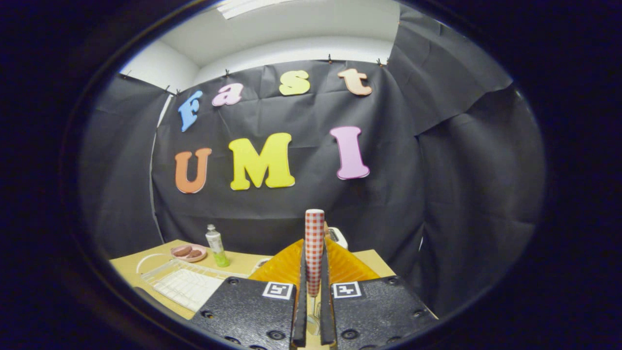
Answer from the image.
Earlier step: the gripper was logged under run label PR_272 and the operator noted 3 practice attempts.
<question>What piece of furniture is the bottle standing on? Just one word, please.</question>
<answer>Table</answer>
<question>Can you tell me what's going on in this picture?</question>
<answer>A black gripper holds a slim checkered object above a light-coloured table, with black curtains and colourful letters behind it.</answer>
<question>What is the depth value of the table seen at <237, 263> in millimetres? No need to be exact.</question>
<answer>526 millimeters</answer>
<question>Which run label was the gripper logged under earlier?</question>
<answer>PR_272</answer>
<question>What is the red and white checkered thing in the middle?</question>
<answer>It is a slim upright object with a checkered pattern, held between the gripper's jaws.</answer>
